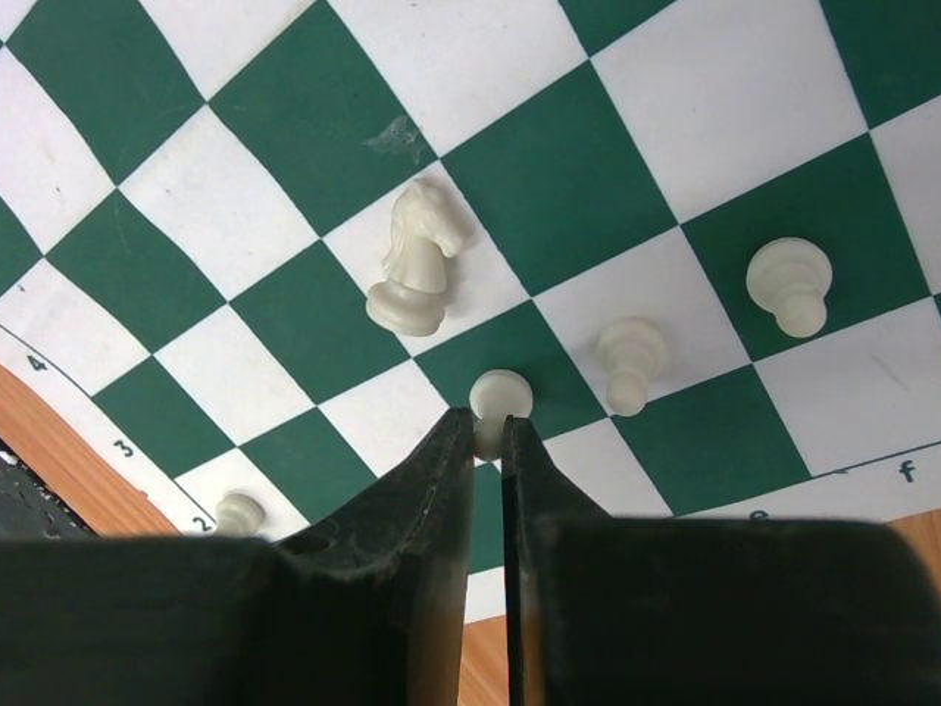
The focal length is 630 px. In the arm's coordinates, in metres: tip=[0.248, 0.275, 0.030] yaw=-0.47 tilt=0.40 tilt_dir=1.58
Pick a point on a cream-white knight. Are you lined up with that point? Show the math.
Cream-white knight: pixel (430, 234)
Where the gripper would land: (496, 402)
Offset right in the picture: about -0.013 m
Offset up in the picture: about 0.044 m
Picture right, in the arm's axes = (cos(yaw), sin(yaw)) = (cos(-0.47), sin(-0.47)) = (0.892, -0.453)
Picture up, in the arm's axes = (-sin(yaw), cos(yaw)) = (0.453, 0.892)
Move = offset right * picture right + offset up * picture up = -0.013 * (0.892, -0.453) + 0.044 * (0.453, 0.892) = (0.008, 0.045) m
New position = tip + move = (0.248, 0.275) + (0.008, 0.045) = (0.256, 0.320) m
Distance to move = sqrt(0.008^2 + 0.045^2) = 0.046 m
Lined up (within 0.02 m)? 0.046 >= 0.02, so no
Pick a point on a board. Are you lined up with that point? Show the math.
Board: pixel (162, 150)
Where the gripper would land: (496, 402)
Offset right in the picture: about -0.080 m
Offset up in the picture: about 0.058 m
Picture right, in the arm's axes = (cos(yaw), sin(yaw)) = (cos(-0.47), sin(-0.47)) = (0.892, -0.453)
Picture up, in the arm's axes = (-sin(yaw), cos(yaw)) = (0.453, 0.892)
Move = offset right * picture right + offset up * picture up = -0.080 * (0.892, -0.453) + 0.058 * (0.453, 0.892) = (-0.045, 0.088) m
New position = tip + move = (0.248, 0.275) + (-0.045, 0.088) = (0.203, 0.363) m
Distance to move = sqrt((-0.045)^2 + 0.088^2) = 0.099 m
Lined up (within 0.02 m)? 0.099 >= 0.02, so no
